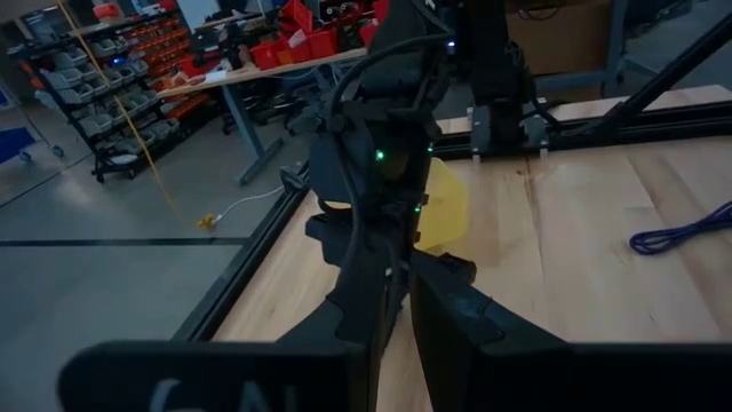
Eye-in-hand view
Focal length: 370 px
Q1. Depth order question: does the yellow tray at (440, 206) come after the spot at (129, 63) going away from the camera? Answer yes or no.
A1. no

Q2. Please identify which of the spot at (335, 142) and the spot at (120, 272) is nearest the camera.
A2. the spot at (335, 142)

Q3. What's the camera depth reading for the spot at (228, 199), in m?
A3. 2.64 meters

Q4. What distance is the spot at (382, 179) from the camera at, in m?
A4. 0.28 meters

Q5. What's the z-distance of the spot at (108, 248) from the camera, in m?
A5. 2.51 meters

Q6. Range to the spot at (479, 274), in m?
A6. 0.44 meters

Q7. Estimate the true distance between the yellow tray at (440, 206) and the spot at (228, 199). I need it in m.
A7. 2.42 meters

